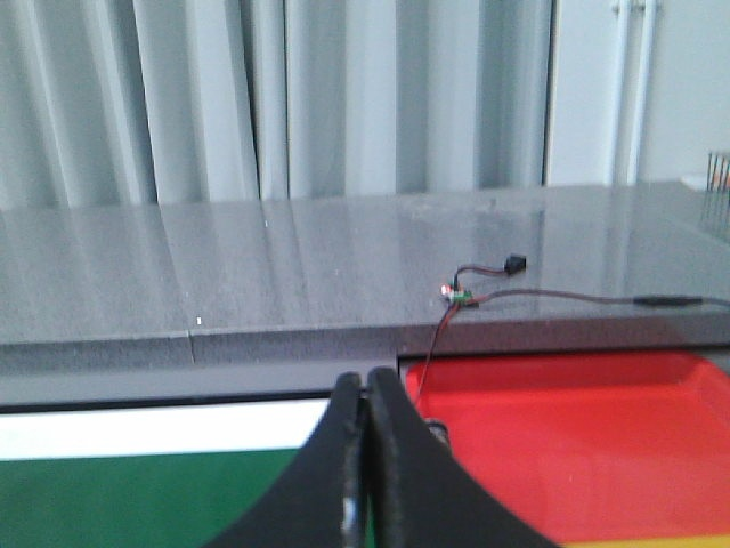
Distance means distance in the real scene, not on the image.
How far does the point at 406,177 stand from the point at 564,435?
69.5cm

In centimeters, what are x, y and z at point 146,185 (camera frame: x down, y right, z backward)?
(-15.6, -44.6, -117.2)

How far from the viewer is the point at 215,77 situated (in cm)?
108.1

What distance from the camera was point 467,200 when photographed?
1076 mm

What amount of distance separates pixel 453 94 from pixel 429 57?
0.084 meters

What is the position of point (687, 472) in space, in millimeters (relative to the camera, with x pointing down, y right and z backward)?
(186, 287, -500)

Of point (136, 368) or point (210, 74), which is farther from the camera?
point (210, 74)

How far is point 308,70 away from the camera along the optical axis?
3.533 feet

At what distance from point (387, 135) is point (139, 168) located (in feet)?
1.667

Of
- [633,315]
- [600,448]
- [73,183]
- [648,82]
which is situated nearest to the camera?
[600,448]

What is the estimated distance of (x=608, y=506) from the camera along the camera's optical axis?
46.8 cm

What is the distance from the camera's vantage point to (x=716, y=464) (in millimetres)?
507

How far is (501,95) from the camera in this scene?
110.4 cm

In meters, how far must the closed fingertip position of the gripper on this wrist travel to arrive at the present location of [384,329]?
0.484

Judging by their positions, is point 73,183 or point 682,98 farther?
point 73,183

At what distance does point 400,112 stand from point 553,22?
0.321m

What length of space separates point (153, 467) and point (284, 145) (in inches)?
31.17

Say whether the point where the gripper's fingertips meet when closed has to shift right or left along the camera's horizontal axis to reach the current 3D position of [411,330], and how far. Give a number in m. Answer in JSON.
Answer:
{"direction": "right", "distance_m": 0.050}

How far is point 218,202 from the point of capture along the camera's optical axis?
3.802 feet

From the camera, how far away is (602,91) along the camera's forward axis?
1078mm

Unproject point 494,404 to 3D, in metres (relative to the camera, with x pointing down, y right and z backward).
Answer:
(0.154, 0.143, -0.605)

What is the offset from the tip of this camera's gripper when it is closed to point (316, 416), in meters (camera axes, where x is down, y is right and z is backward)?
(0.137, -0.052, -0.494)

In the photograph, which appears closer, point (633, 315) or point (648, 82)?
point (633, 315)

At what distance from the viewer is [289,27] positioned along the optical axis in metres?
1.041

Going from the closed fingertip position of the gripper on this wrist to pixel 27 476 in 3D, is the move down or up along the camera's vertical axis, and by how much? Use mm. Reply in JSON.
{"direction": "down", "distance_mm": 137}

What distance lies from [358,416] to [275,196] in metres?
1.092

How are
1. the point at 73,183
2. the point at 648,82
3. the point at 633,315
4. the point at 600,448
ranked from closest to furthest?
the point at 600,448 < the point at 633,315 < the point at 648,82 < the point at 73,183
